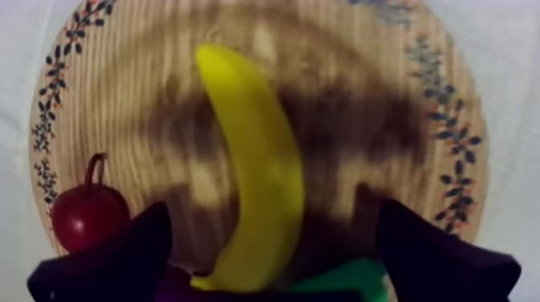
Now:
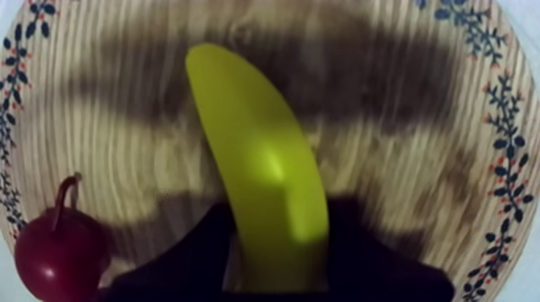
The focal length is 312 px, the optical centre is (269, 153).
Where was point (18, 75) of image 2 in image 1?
[58, 82]
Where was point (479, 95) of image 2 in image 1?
[401, 55]
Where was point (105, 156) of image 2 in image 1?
[125, 136]
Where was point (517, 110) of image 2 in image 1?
[441, 62]
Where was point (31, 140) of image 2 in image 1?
[68, 131]
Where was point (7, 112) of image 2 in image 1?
[49, 110]
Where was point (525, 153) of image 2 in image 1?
[460, 98]
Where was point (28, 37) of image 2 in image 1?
[65, 54]
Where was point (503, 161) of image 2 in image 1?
[437, 108]
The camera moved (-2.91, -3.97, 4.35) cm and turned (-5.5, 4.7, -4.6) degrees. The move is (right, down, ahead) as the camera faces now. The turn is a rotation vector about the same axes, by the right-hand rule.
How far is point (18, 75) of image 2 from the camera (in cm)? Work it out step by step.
Match in image 1: (58, 82)
Lens distortion: too large to triangulate
Depth by eye ~ 12.3 cm
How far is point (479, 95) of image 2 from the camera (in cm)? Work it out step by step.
Match in image 1: (401, 55)
Lens distortion: too large to triangulate
Depth by eye ~ 11.9 cm
